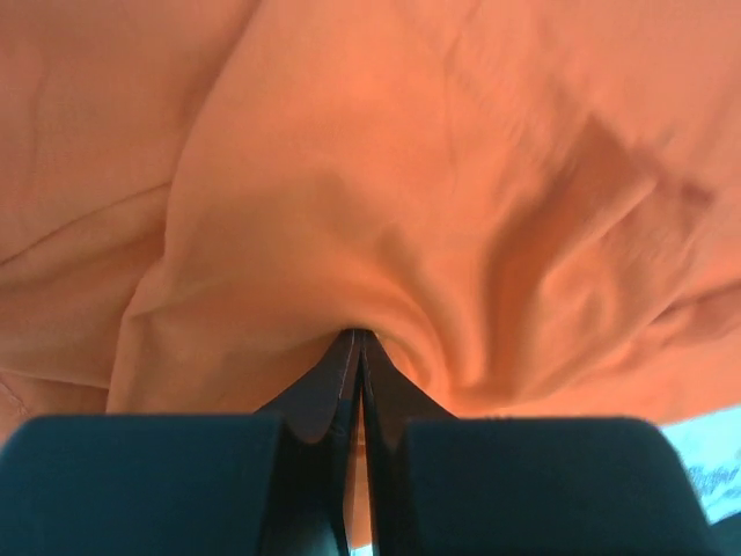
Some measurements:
By how much, and which way, is the fabric seen at <492, 184> off to the side of the gripper? (in metres) Answer in JSON. Use signs: + is left.
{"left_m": -0.043}
What's the remaining forward stroke to the fabric seen at <492, 184>? (in metres) Answer in JSON.
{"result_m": 0.036}
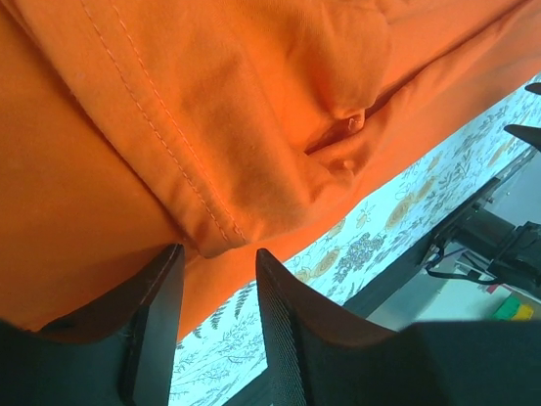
By how much, and which way, is the fabric seen at <113, 115> off to the side of the gripper? (in metres) Answer in JSON. Count left as positive.
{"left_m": 0.026}
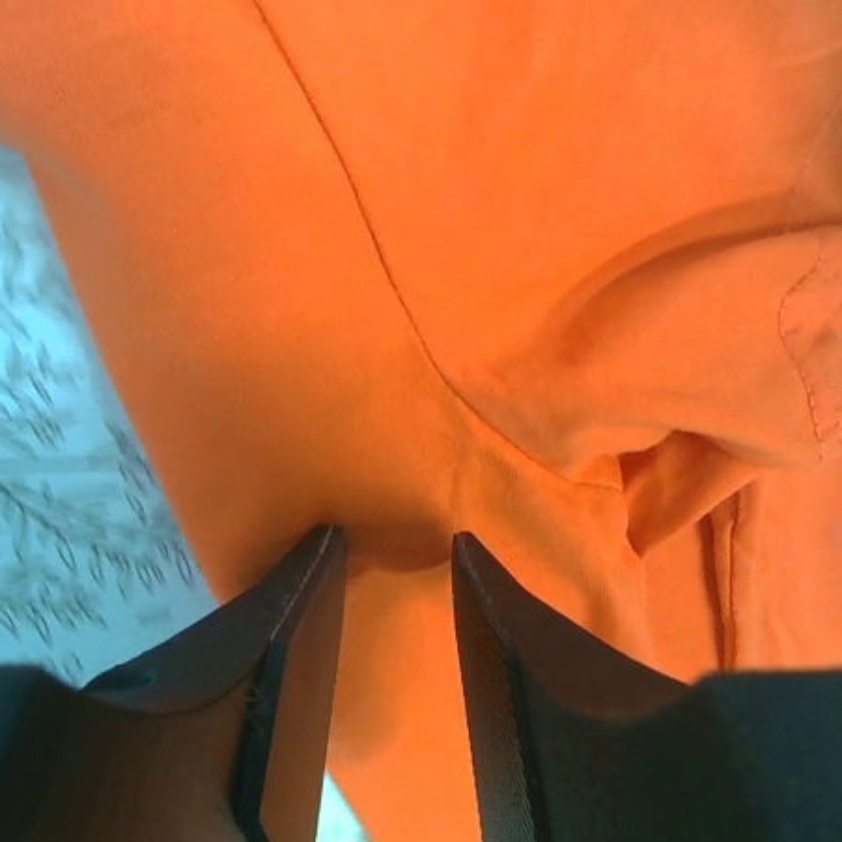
By how much, and which way, is the fabric seen at <531, 275> off to the side of the gripper? (in metres) Answer in JSON. Count left as positive.
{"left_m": -0.027}
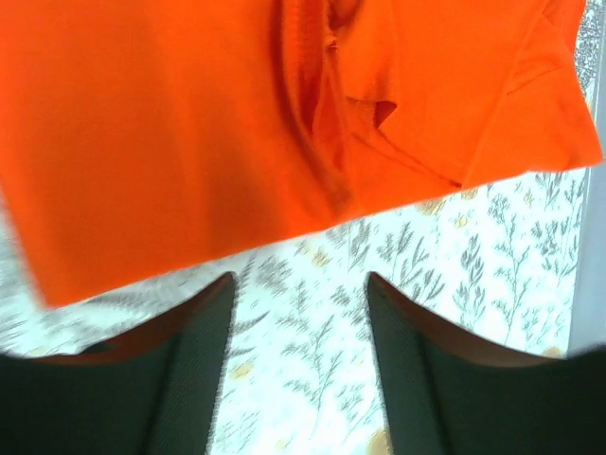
By how much, and which way, is the fabric seen at <182, 133> off to the side of the gripper? (in metres) Answer in JSON. Positive means left.
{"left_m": 0.067}
